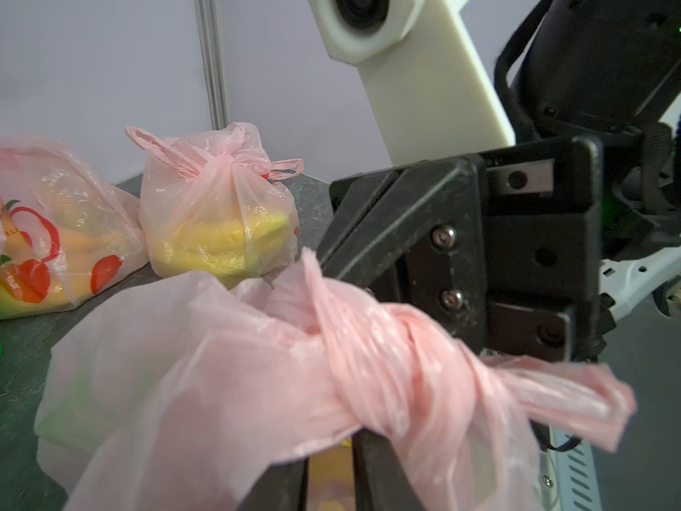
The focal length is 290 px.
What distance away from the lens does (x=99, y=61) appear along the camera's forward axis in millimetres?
484

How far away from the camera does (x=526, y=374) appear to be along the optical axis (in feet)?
0.275

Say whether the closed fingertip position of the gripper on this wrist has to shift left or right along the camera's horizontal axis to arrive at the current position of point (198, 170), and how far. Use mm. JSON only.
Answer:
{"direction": "left", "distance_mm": 176}

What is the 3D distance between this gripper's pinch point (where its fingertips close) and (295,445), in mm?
36

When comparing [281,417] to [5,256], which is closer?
[281,417]

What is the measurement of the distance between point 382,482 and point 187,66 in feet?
2.718

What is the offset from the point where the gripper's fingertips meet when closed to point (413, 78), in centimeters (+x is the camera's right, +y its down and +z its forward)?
(3.0, -10.5, 0.2)

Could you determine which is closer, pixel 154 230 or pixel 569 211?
pixel 569 211

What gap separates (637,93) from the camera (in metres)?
0.108

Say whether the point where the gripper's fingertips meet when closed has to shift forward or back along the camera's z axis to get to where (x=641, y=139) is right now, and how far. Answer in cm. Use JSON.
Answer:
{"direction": "forward", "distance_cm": 2.9}

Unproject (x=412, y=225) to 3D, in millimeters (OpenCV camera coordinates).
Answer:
(20, -8, 81)

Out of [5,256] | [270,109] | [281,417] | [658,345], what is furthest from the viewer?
[270,109]

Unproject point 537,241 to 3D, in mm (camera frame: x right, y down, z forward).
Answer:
(57, -4, 87)

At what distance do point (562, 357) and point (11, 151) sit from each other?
21.13 inches

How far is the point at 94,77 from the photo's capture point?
48.6cm

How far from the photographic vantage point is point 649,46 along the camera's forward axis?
0.102 m

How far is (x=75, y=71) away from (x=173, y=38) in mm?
217

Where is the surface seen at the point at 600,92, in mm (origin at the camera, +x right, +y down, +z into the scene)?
(93, -55, 108)

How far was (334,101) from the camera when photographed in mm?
628

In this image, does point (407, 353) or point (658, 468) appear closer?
point (407, 353)

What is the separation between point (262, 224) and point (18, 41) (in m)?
0.448

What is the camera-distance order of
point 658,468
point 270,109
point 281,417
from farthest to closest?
point 270,109 > point 658,468 > point 281,417

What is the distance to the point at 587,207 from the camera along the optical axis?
83mm

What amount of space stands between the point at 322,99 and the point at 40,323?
60.5 cm

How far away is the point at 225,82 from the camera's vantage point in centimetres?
71.4

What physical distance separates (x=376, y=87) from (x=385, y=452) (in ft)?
0.353

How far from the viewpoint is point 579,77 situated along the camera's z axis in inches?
4.20
